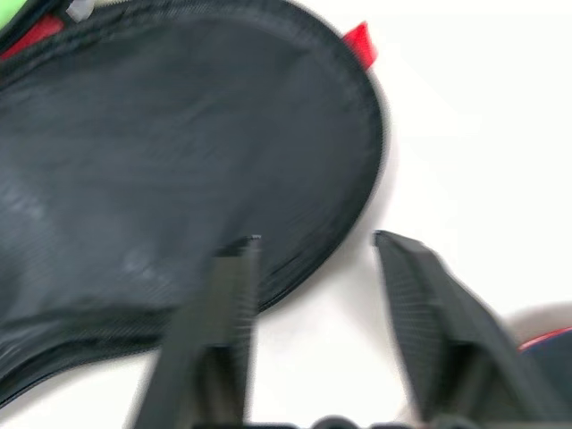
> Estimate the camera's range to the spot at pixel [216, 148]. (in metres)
0.158 metres, roughly.
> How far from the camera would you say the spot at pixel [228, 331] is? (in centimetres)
About 6.2 centimetres.
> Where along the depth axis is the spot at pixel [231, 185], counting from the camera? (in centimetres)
Maybe 15.1 centimetres.
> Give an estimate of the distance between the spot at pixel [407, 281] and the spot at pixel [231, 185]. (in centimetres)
They're about 9.3 centimetres apart.
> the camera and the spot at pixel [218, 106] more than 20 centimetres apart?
no
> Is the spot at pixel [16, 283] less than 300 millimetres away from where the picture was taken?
yes
